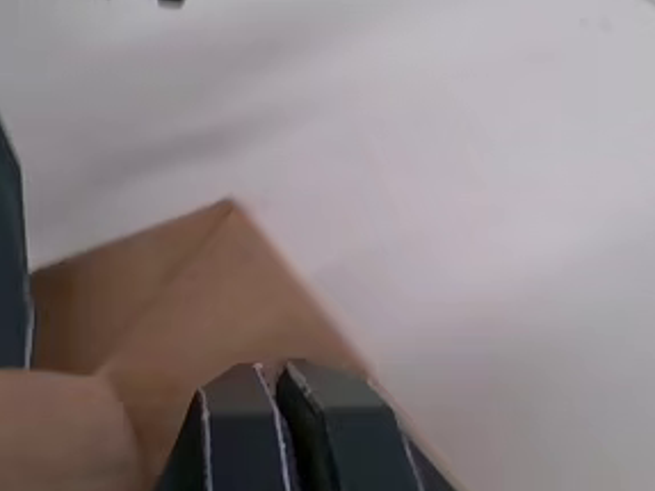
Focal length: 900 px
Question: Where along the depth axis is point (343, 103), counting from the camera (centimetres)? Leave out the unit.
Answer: 23.5

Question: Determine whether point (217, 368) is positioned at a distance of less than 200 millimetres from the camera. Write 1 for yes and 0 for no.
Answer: 1

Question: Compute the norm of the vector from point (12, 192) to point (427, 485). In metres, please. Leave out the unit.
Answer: 0.063

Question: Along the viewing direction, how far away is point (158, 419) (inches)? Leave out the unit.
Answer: 4.3

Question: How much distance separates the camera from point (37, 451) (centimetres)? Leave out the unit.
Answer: 8.7

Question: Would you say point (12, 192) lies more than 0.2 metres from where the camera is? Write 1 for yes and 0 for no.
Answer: 0

